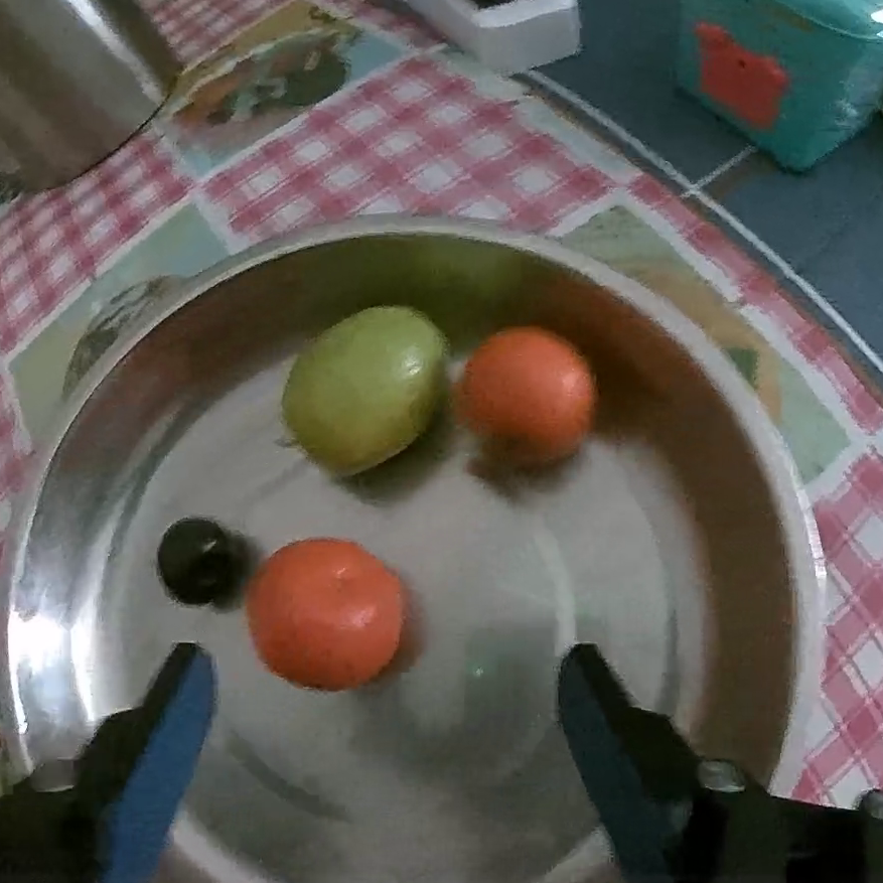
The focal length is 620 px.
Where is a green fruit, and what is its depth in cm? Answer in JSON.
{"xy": [363, 387], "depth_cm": 16.1}
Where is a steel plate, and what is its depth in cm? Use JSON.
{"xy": [386, 868], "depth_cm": 15.6}
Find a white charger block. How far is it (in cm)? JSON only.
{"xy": [526, 31], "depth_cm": 20.7}
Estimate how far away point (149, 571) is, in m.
0.200
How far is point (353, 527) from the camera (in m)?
0.188
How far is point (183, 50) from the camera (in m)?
0.300
